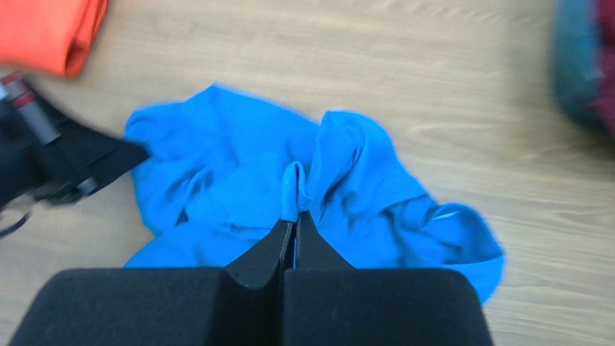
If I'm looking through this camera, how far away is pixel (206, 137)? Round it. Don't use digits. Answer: thirty-six centimetres
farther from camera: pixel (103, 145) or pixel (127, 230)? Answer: pixel (127, 230)
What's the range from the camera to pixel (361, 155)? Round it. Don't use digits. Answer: thirty-four centimetres
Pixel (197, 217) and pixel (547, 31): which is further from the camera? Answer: pixel (547, 31)
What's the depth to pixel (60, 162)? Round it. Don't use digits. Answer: twenty-three centimetres
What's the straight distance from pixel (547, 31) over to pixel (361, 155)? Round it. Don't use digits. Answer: thirty centimetres
